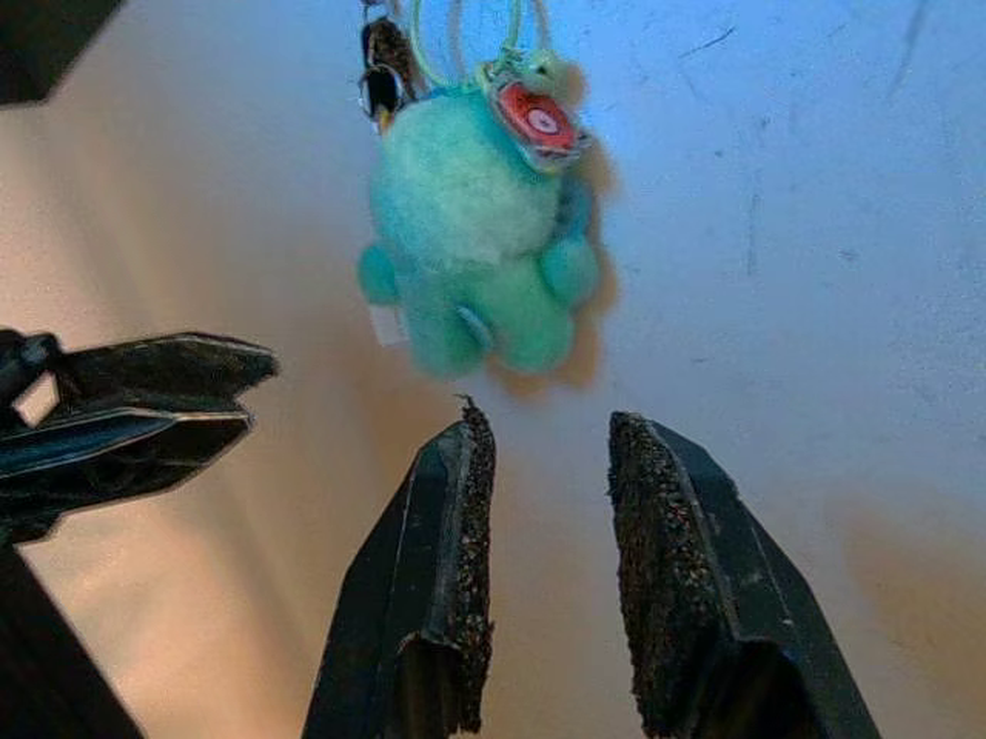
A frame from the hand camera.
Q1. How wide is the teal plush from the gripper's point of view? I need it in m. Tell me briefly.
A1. Around 0.071 meters across.

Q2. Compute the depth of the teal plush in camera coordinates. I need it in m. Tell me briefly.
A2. Maybe 0.187 meters.

